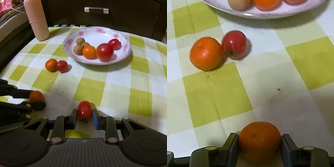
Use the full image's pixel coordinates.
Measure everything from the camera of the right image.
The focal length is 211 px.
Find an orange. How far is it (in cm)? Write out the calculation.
Position in the image: (259, 141)
Edge pixels: (259, 121), (261, 164)
Size in the image = sqrt((261 - 259)^2 + (164 - 121)^2) = 43 px
Real size ≈ 3.1 cm
Depth = focal length * real size / size in the image = 211 * 3.1 / 43 = 15.2 cm
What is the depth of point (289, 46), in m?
0.222
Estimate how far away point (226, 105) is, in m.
0.187
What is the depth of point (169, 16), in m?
0.243
